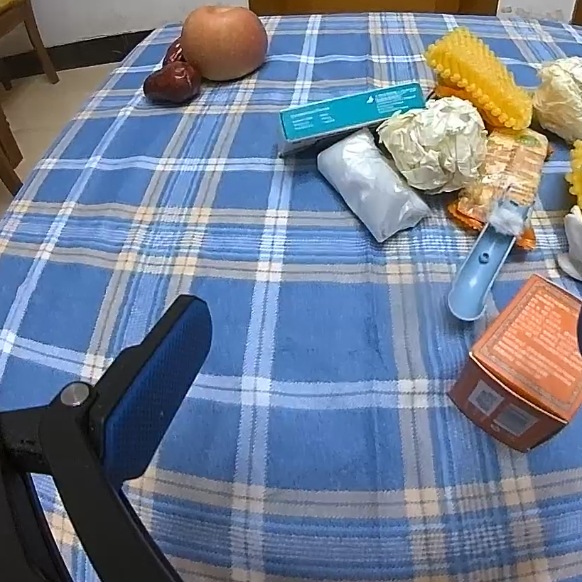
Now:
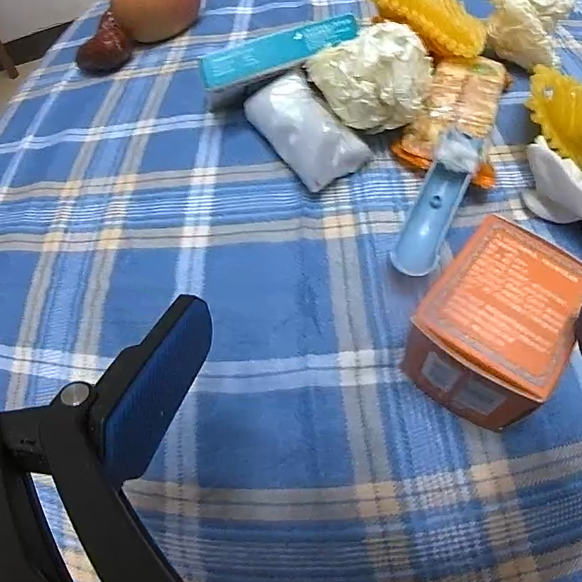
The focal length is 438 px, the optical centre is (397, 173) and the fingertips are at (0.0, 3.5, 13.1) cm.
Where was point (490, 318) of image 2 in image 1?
[530, 357]
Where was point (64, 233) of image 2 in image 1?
[138, 254]
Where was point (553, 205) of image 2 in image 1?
out of view
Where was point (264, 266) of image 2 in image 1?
[334, 303]
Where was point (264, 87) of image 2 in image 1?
[336, 143]
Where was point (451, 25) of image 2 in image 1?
[504, 99]
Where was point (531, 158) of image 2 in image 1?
[567, 226]
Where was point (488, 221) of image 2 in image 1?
[532, 279]
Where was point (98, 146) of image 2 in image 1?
[170, 176]
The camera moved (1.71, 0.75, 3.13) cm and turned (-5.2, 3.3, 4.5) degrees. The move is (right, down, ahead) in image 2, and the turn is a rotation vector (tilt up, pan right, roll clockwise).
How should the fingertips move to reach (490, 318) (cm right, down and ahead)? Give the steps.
Same point in image 1: (530, 357)
Lens distortion: too large to triangulate
Estimated depth ≈ 11.3 cm
Right of the camera ≈ 2.5 cm
Down from the camera ≈ 4.0 cm
From the fingertips = (right, down, depth) - fingertips = (2.5, 4.0, 11.3) - (0.0, 3.5, 13.1) = (2.5, 0.5, -1.8) cm
Between the fingers? maybe
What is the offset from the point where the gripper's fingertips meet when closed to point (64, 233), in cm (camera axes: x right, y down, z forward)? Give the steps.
Same point in image 1: (138, 254)
Lens distortion: too large to triangulate
Estimated depth ≈ 17.3 cm
Right of the camera ≈ -16.9 cm
Down from the camera ≈ 3.0 cm
From the fingertips = (right, down, depth) - fingertips = (-16.9, 3.0, 17.3) - (0.0, 3.5, 13.1) = (-16.9, -0.5, 4.2) cm
Between the fingers? no
